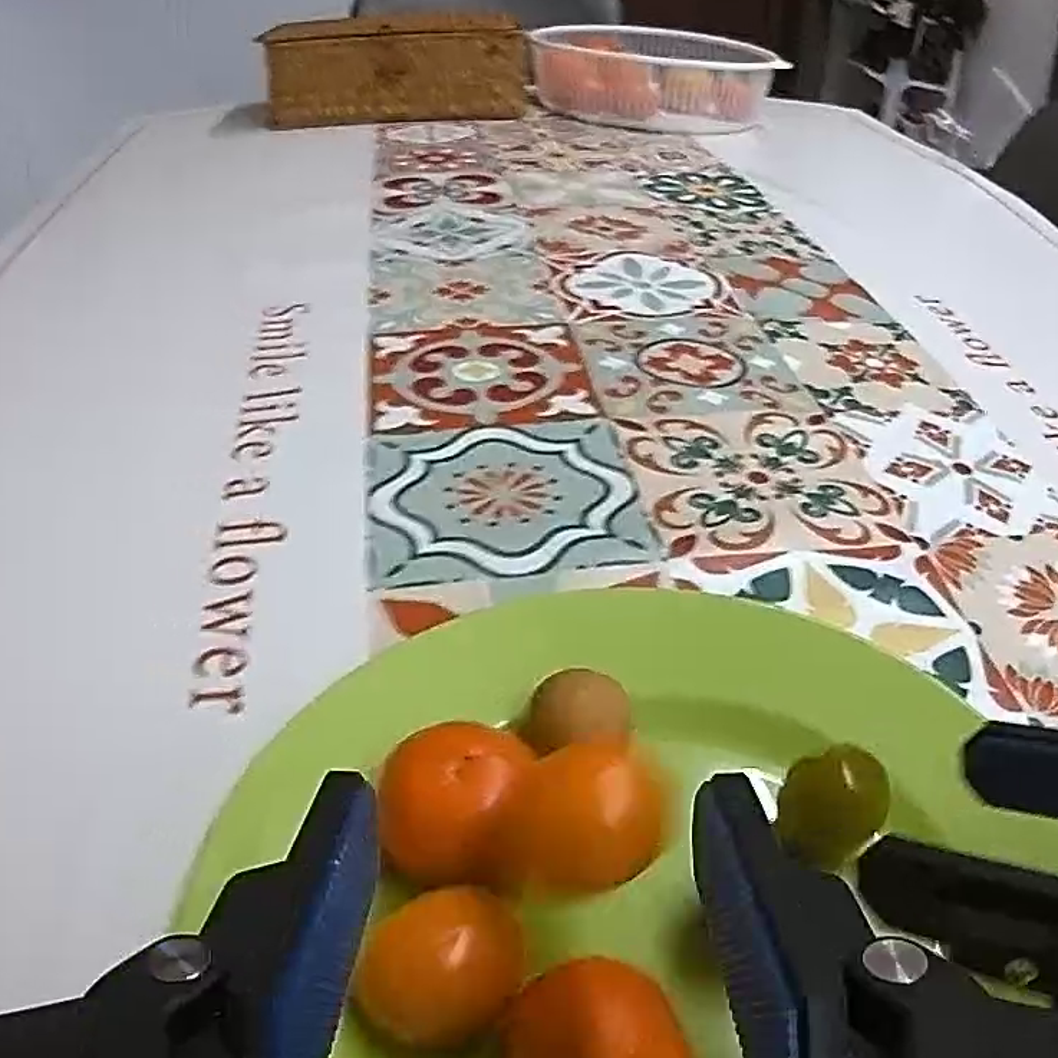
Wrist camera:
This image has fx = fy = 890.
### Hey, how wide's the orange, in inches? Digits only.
1.3

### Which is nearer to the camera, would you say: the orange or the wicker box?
orange

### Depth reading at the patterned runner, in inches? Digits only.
15.0

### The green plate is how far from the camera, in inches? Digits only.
8.8

